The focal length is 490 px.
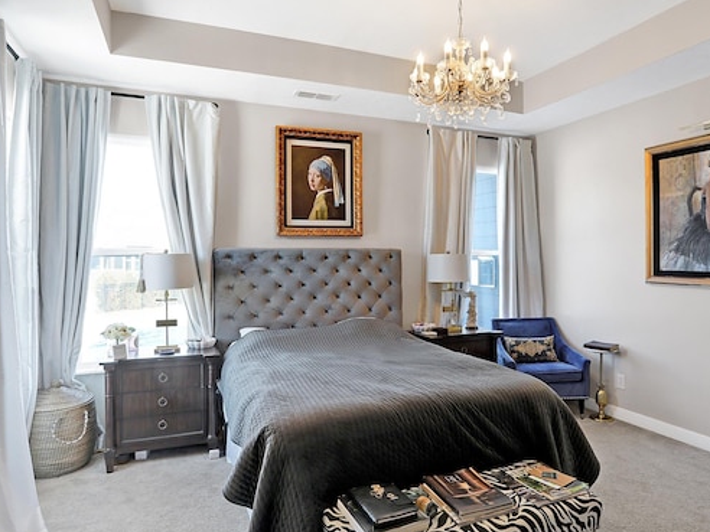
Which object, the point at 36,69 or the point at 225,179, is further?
the point at 225,179

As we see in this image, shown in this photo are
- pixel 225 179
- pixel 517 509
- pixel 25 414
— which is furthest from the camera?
pixel 225 179

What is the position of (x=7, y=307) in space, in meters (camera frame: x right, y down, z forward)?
(-1.71, 0.21, 2.49)

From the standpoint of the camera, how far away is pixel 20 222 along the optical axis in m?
3.04

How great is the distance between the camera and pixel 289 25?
133 inches

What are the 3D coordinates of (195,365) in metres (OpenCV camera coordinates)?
(-1.13, 0.71, 3.53)

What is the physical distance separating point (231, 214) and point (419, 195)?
177 centimetres

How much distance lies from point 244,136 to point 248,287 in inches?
50.0

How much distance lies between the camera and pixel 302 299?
162 inches

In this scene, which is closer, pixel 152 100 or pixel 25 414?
pixel 25 414

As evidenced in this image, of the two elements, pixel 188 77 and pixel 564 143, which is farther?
pixel 564 143

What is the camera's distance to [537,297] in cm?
500

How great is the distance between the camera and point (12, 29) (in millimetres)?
2854

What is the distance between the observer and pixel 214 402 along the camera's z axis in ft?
11.6

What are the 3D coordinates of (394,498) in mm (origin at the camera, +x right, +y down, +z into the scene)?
(156, 902, 1907)

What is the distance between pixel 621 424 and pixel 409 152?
3.04m

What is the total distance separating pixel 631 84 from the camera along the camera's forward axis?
3.57 metres

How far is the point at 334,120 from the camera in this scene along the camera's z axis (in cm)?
438

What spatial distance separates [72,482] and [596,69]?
15.1 ft

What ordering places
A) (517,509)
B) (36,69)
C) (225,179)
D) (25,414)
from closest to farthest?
(517,509) < (25,414) < (36,69) < (225,179)

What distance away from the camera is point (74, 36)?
295 centimetres

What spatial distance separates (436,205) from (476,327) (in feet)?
4.03

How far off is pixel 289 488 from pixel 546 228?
4028mm
